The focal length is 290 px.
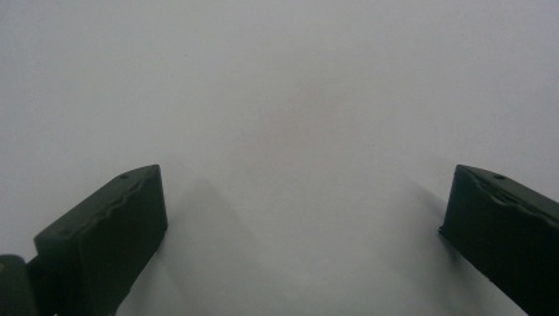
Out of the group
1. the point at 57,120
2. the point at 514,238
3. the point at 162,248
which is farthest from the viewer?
the point at 57,120

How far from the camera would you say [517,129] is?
11.1cm

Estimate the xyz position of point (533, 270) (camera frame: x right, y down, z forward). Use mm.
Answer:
(54, 24, 60)

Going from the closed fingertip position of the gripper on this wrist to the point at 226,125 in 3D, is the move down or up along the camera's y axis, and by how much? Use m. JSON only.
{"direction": "up", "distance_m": 0.021}

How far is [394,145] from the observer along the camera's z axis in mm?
108

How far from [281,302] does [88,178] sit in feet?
0.26

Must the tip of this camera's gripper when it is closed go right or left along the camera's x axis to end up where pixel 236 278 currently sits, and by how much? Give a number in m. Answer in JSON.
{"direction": "left", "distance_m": 0.022}

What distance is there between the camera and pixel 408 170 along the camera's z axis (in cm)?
10.3

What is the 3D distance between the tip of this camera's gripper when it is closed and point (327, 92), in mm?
38

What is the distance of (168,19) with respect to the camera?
141 millimetres

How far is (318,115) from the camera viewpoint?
0.376ft

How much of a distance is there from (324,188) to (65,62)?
0.422 feet

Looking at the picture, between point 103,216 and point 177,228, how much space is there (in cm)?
3.6

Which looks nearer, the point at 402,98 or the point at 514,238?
the point at 514,238

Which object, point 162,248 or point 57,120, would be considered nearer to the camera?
point 162,248

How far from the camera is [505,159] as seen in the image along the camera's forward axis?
0.343ft

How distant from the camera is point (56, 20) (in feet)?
0.47

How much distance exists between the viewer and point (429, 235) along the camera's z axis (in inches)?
3.65

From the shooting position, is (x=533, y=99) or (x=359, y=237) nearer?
(x=359, y=237)

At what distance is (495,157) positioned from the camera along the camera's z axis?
105 mm

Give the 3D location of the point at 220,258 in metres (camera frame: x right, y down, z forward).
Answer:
(-0.018, 0.032, 0.090)

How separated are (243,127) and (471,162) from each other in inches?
3.40

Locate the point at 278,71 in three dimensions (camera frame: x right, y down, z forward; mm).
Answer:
(0, -38, 125)

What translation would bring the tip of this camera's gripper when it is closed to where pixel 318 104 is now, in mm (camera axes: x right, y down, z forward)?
(7, -30, 4)

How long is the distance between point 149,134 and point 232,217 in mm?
48

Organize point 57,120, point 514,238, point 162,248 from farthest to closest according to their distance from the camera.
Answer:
1. point 57,120
2. point 162,248
3. point 514,238

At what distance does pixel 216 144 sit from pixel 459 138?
0.304ft
